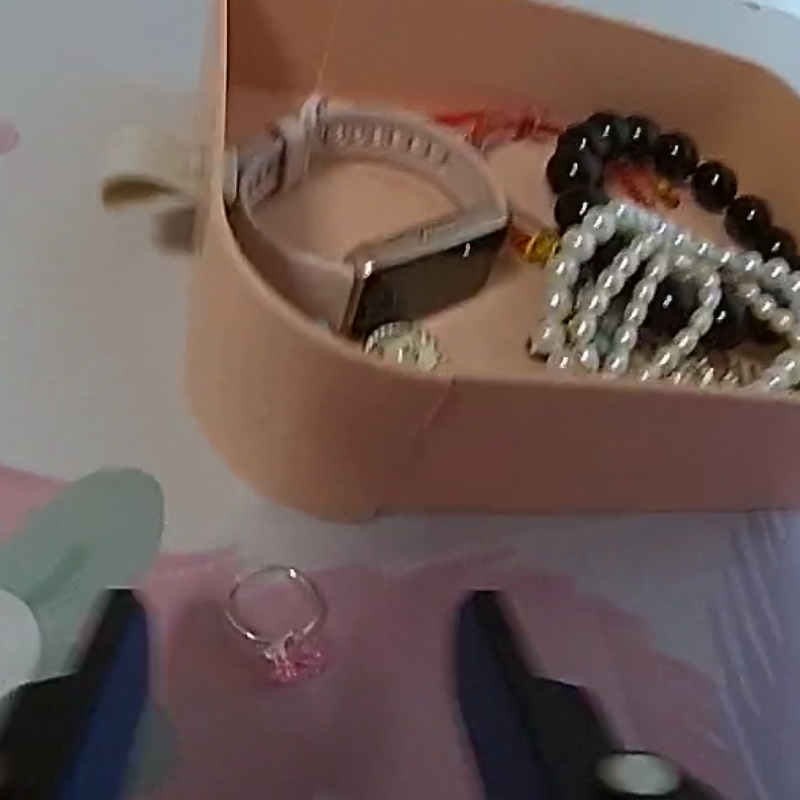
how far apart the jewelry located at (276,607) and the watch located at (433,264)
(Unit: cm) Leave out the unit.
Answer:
7.7
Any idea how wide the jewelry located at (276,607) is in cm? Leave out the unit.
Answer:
2.2
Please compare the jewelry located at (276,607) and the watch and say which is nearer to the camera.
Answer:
jewelry
